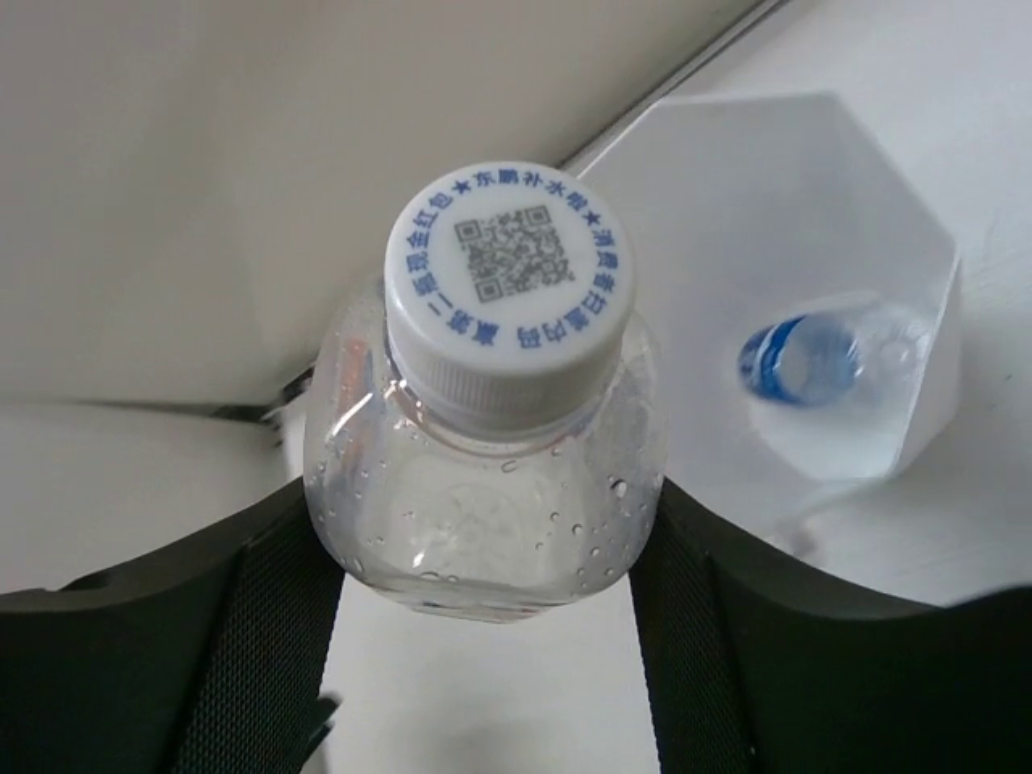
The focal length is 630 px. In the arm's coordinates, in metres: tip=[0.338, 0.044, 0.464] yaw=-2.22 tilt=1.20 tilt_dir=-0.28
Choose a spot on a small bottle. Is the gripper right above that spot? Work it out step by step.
Small bottle: pixel (816, 355)
Going straight down, the gripper lands at: (903, 495)
Error right in the image: about -0.028 m
Error up in the image: about 0.096 m
Image right, in the arm's axes = (cos(yaw), sin(yaw)) = (cos(-2.22), sin(-2.22)) = (-0.605, -0.797)
Image up, in the arm's axes = (-sin(yaw), cos(yaw)) = (0.797, -0.605)
Move = error right * image right + error up * image up = -0.028 * (-0.605, -0.797) + 0.096 * (0.797, -0.605) = (0.093, -0.036) m
Target = tip + move = (0.338, 0.044) + (0.093, -0.036) = (0.431, 0.008) m
Length of the move = sqrt(0.093^2 + (-0.036)^2) = 0.100 m
Lined up (within 0.02 m)? 0.100 >= 0.02, so no
